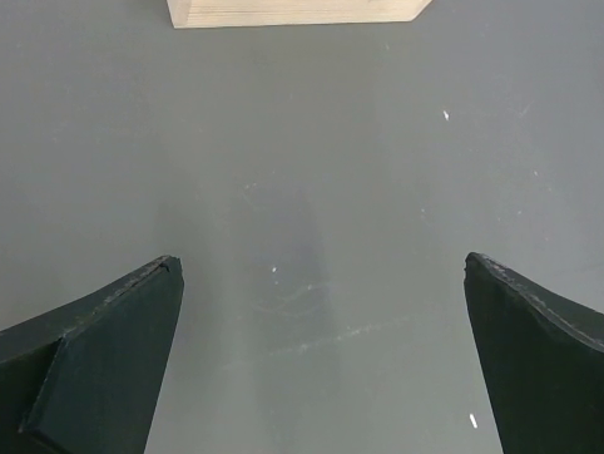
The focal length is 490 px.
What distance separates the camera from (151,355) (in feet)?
0.418

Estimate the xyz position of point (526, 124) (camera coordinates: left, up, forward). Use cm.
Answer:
(-16.0, 7.3, 34.2)

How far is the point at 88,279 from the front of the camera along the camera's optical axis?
0.228 metres

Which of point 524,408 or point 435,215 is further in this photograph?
point 435,215

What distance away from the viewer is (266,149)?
271mm

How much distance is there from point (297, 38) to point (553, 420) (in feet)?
0.836

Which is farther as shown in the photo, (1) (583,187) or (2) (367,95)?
(1) (583,187)

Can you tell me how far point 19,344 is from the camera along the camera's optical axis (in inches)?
3.35

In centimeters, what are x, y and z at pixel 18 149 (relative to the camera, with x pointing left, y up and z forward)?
(13.2, 3.6, 22.8)

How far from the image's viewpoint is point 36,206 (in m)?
0.226

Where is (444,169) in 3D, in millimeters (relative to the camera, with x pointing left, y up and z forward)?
(-90, 36, 309)

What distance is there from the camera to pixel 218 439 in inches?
9.22

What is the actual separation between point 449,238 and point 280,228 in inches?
4.26

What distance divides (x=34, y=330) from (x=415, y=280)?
0.225 metres

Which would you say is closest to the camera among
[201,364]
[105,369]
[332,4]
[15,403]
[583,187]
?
[15,403]

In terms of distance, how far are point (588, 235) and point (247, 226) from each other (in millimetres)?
246

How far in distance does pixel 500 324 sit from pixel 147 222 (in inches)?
6.94

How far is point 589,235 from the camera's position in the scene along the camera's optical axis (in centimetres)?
34.2

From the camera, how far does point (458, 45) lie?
33.5 cm

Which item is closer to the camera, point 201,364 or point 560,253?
point 201,364

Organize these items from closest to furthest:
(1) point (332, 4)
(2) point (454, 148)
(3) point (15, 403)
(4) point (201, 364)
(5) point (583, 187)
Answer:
(3) point (15, 403), (4) point (201, 364), (1) point (332, 4), (2) point (454, 148), (5) point (583, 187)

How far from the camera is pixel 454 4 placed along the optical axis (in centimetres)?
34.3

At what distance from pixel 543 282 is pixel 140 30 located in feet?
0.948
